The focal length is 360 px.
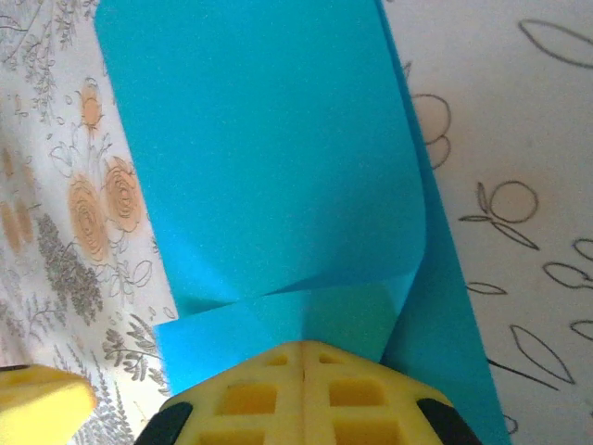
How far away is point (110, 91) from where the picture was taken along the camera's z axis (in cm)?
13.1

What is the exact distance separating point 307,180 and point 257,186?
0.016 metres

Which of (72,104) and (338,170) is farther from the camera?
(72,104)

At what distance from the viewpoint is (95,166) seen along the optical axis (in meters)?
0.151

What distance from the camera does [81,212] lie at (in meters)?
0.172

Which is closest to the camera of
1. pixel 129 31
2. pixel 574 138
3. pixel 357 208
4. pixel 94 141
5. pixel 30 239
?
pixel 574 138

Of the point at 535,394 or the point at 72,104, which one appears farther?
the point at 72,104

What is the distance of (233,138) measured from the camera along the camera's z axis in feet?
0.307

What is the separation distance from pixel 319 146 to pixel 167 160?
0.196 ft

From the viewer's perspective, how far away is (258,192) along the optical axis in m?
0.092

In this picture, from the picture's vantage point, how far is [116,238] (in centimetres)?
15.3

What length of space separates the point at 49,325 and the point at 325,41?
0.906 feet

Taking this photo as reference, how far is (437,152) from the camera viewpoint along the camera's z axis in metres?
0.064

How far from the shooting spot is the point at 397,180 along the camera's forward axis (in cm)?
6.8

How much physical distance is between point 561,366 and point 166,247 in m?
0.113

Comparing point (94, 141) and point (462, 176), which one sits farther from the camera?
point (94, 141)

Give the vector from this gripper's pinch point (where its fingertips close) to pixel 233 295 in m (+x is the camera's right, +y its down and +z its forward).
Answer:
(-0.020, -0.014, 0.012)

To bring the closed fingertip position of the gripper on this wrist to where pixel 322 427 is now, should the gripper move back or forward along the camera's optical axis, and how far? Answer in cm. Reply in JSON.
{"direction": "back", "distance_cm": 3.7}

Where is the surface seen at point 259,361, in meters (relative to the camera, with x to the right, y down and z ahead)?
(-0.009, 0.030, 0.079)

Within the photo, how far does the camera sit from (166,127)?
11.2 cm

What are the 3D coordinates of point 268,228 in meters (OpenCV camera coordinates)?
(-0.008, 0.002, 0.092)

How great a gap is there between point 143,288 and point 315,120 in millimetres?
109

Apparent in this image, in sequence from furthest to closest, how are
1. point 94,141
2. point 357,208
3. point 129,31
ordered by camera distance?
point 94,141, point 129,31, point 357,208

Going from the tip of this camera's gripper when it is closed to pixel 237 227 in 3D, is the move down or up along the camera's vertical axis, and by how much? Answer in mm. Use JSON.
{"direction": "up", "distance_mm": 34}

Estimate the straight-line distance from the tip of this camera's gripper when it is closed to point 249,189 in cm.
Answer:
4.6

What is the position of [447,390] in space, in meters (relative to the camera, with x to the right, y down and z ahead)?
(0.029, 0.033, 0.070)
